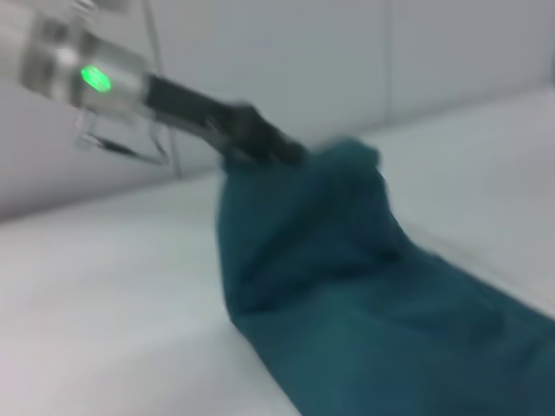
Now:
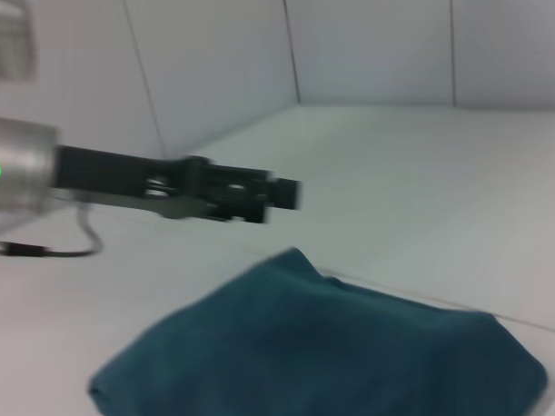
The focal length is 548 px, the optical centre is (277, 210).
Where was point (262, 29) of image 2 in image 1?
[542, 9]
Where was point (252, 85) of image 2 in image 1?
[511, 72]
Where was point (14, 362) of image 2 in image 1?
[222, 331]
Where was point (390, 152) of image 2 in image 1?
out of view
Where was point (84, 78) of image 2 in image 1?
[336, 36]
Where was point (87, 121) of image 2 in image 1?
[327, 82]
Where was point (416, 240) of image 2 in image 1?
out of view
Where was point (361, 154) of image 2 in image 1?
out of view
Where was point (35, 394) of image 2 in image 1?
[240, 380]
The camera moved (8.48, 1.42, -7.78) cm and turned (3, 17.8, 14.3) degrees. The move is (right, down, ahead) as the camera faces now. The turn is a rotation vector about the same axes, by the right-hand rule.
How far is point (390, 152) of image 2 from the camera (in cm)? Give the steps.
In image 1: out of view, so can't triangulate
Estimated depth ≈ 87.7 cm
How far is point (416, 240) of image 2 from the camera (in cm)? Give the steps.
In image 1: out of view, so can't triangulate
Estimated depth ≈ 59.3 cm
